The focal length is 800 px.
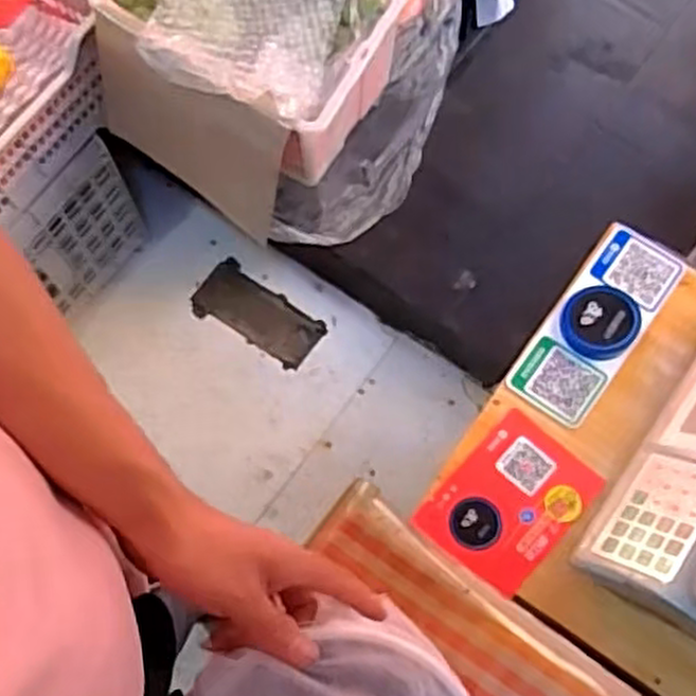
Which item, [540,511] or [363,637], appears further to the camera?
[540,511]

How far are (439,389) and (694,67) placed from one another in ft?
2.780

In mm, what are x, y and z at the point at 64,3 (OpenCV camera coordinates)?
(-406, -483, 1214)

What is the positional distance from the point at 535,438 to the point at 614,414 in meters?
0.087

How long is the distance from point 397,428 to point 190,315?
1.485 feet

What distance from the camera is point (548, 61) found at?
5.630 feet

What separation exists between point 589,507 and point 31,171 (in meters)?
0.941

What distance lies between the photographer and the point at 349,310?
154.9 centimetres

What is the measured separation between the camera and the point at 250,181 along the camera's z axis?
126.5 centimetres

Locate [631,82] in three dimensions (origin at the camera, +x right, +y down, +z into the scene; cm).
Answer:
(57.7, -52.5, 169.8)

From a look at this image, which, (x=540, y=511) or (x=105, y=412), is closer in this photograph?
(x=105, y=412)

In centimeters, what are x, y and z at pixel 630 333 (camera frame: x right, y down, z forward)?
(28.7, -0.9, 82.0)

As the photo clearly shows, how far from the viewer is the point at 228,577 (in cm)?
41.6

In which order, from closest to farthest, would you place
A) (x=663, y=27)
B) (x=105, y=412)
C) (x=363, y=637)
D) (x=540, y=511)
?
(x=105, y=412), (x=363, y=637), (x=540, y=511), (x=663, y=27)

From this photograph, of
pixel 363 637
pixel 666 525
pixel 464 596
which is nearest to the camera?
pixel 363 637

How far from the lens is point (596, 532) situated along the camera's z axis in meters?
0.728

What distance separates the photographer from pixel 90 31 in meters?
1.194

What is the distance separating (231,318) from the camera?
1.554 meters

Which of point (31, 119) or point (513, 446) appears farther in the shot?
point (31, 119)

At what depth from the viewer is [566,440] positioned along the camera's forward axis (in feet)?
2.588

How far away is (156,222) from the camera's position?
1.641 m

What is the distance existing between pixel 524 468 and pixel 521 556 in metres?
0.085

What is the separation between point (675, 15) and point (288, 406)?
1.136 metres
